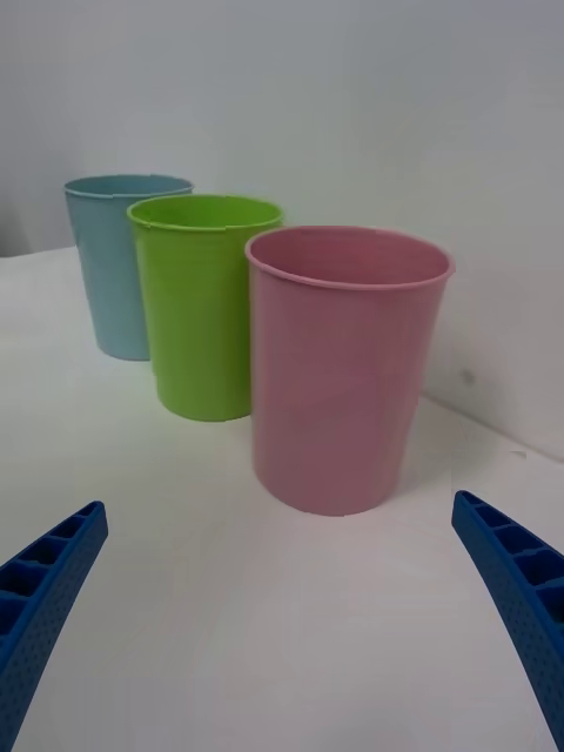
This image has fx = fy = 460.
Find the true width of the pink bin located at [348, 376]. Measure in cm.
14
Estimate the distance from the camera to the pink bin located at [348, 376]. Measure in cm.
34
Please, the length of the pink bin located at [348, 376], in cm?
27
